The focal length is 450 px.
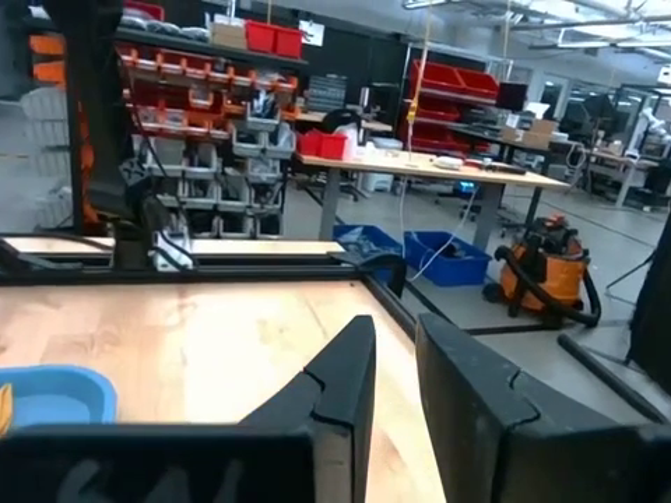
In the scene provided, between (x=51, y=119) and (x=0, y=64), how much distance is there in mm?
3346

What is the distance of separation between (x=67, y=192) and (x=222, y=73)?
1239 millimetres

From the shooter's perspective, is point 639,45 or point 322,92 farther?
point 639,45

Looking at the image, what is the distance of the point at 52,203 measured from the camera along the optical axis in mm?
2587

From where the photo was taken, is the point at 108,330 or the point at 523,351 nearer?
the point at 108,330

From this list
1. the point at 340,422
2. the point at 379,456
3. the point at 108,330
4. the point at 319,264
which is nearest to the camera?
the point at 340,422

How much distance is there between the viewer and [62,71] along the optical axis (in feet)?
7.299

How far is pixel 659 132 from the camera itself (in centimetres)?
488.6

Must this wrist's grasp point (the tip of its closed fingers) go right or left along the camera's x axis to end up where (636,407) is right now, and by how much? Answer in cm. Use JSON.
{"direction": "right", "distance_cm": 133.0}

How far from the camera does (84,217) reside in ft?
8.142

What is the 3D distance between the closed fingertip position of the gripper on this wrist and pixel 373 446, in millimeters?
354

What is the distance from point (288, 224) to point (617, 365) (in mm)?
2190

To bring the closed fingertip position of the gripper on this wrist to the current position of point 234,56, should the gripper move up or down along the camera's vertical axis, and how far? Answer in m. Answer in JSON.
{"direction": "up", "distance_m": 0.886}

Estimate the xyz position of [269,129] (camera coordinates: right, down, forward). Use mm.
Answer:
(-314, -581, 2148)

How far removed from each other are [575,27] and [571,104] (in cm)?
79.9

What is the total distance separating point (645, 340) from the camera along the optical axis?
2261 mm

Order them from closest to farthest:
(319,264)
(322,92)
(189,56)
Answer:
(319,264), (189,56), (322,92)

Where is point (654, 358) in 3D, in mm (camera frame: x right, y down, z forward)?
(1593, 534, 2167)

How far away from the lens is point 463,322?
245.2cm

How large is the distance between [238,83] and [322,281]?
160.6cm

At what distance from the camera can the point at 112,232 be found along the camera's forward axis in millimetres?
653

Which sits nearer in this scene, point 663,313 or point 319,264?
point 319,264

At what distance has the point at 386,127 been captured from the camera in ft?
12.128

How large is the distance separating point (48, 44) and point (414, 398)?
2.492 metres

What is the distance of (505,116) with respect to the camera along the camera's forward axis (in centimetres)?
362.9

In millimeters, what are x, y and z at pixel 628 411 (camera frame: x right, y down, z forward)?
(1292, 706, 1919)

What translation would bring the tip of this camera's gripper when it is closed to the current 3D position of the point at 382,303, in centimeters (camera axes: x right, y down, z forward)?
(5.9, 6.2, 58.6)
